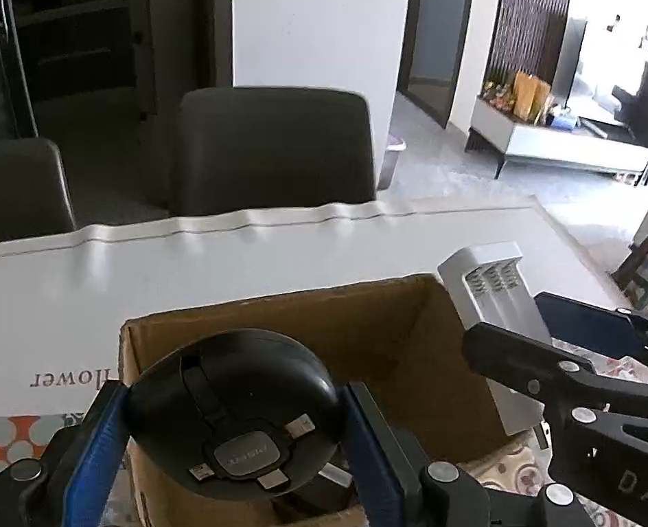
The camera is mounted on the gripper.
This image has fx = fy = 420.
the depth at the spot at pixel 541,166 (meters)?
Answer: 2.820 metres.
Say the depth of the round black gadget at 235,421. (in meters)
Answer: 0.097 metres.
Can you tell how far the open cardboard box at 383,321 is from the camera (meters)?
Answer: 0.333 metres.
